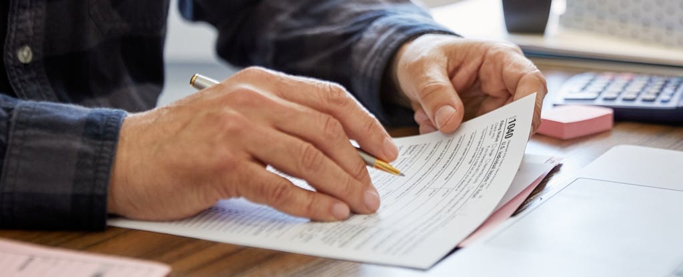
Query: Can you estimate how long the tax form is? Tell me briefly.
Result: It comes to about 9.7 inches.
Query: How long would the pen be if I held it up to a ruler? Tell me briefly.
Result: It's 5.7 inches long.
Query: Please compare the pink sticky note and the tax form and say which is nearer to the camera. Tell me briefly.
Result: The tax form, by the look of it.
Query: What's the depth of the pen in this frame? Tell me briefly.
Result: About 28.7 inches from the camera.
